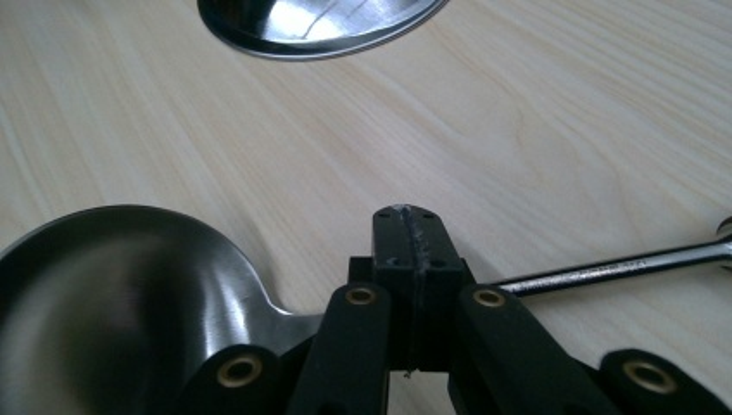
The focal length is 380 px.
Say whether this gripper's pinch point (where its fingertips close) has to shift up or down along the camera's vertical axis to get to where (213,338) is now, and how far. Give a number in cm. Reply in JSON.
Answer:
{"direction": "down", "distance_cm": 2.7}

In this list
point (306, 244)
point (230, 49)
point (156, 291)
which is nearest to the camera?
point (156, 291)

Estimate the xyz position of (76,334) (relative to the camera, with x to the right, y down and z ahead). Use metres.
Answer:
(-0.077, 0.034, 0.100)

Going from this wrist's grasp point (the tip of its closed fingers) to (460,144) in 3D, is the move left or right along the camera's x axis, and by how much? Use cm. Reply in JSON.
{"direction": "right", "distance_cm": 2.7}

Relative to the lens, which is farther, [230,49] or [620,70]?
[230,49]

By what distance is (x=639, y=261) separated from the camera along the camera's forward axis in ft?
0.359

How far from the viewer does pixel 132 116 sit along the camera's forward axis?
17.3 centimetres

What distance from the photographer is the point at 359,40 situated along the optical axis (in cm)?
17.1

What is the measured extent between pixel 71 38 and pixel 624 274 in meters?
0.284

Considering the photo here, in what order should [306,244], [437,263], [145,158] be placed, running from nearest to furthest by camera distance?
[437,263] < [306,244] < [145,158]

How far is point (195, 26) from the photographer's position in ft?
0.649

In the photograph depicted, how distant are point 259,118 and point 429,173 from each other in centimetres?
7.7

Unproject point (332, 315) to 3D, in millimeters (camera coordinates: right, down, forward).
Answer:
(-6, 18, 64)

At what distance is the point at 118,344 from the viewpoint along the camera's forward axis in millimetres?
98

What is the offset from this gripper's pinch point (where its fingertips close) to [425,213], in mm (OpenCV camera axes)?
(7, -5, -16)

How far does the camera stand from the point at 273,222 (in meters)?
0.136

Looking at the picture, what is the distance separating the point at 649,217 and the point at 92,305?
16.9 cm

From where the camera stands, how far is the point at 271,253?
0.131m

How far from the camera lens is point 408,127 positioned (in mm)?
148

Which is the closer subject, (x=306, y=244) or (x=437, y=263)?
(x=437, y=263)

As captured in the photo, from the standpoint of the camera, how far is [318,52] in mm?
172

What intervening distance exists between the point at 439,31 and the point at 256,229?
11.9 cm

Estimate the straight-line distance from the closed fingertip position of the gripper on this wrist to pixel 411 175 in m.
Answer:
0.032

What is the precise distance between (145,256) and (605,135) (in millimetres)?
158

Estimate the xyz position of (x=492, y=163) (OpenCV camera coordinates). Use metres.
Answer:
(0.046, -0.016, 0.135)

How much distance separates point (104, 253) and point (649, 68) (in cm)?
20.2

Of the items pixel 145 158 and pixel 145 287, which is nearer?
pixel 145 287
